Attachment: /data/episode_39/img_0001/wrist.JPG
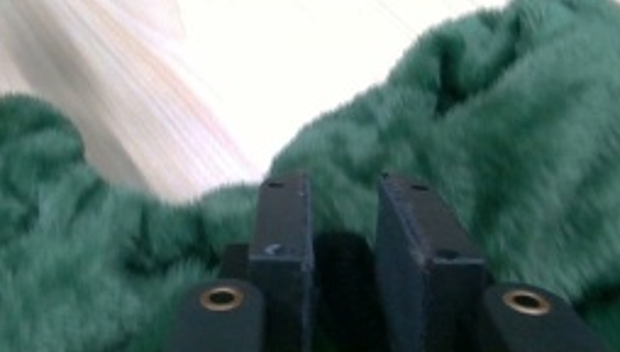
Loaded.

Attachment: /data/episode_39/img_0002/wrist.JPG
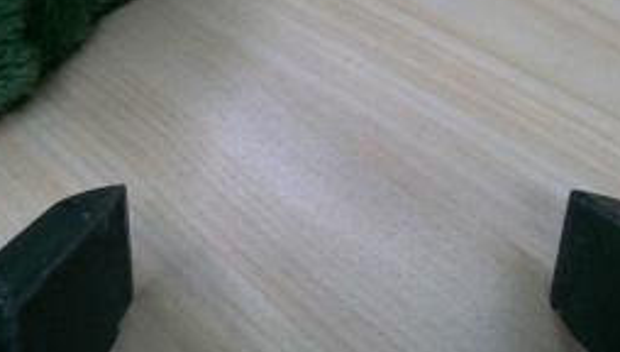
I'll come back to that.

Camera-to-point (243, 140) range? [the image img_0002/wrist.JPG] Roughly 4.6 inches.
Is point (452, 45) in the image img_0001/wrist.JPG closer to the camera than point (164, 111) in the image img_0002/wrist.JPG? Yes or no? No.
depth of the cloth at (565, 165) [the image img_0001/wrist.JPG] Roughly 4.9 inches.
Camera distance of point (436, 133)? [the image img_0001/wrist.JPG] Roughly 5.4 inches.
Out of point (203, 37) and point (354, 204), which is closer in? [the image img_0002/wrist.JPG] Point (354, 204).
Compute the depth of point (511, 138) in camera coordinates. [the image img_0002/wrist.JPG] Roughly 4.7 inches.
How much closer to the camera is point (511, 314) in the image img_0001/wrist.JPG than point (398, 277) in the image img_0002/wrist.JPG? 1.5 inches.
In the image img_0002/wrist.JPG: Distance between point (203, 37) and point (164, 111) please Roughly 0.9 inches.
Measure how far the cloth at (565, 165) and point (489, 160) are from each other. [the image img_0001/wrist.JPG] Roughly 0.7 inches.
